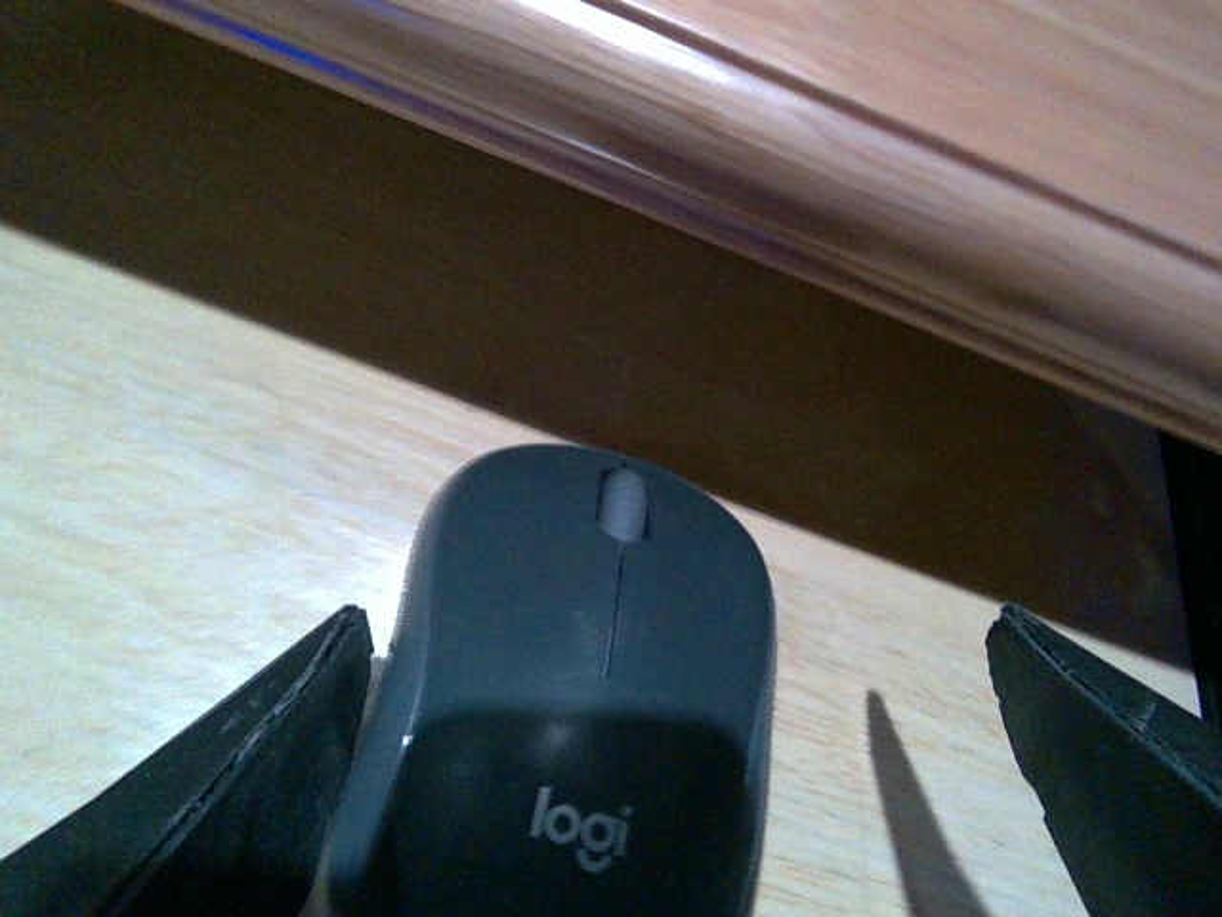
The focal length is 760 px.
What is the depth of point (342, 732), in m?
0.091
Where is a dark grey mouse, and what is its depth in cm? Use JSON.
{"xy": [562, 755], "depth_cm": 8.6}
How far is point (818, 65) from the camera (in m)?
0.085
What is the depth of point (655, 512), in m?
0.111
